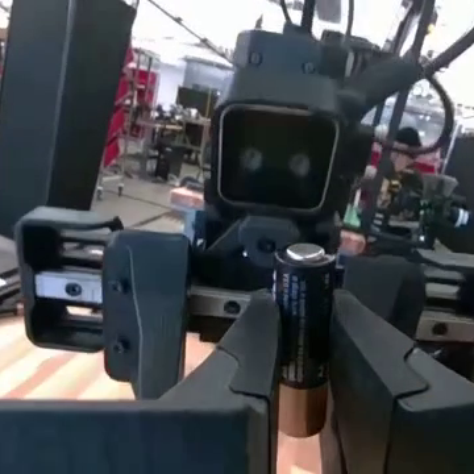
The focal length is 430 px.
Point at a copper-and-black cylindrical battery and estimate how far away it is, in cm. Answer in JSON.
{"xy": [306, 265], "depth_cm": 9.3}
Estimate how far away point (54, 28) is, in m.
2.58
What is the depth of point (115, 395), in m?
0.44
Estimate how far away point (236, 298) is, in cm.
16.0
